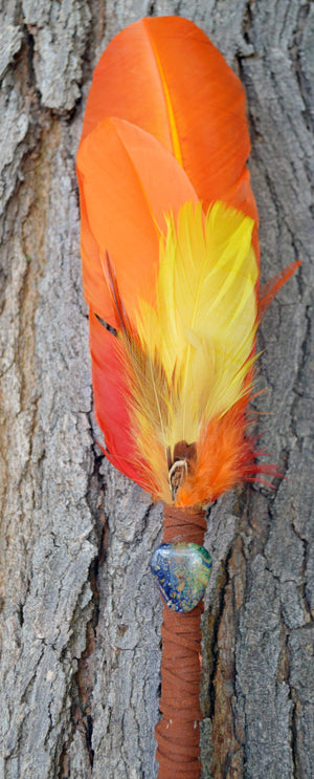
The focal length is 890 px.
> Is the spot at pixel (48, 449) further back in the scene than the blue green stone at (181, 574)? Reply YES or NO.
YES
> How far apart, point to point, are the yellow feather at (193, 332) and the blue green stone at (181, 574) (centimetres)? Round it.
9 cm
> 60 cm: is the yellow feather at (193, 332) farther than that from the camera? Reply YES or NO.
NO
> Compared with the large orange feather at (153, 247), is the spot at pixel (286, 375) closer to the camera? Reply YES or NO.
NO
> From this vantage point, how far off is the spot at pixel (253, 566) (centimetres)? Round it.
36 cm
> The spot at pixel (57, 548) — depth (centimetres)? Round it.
36 cm
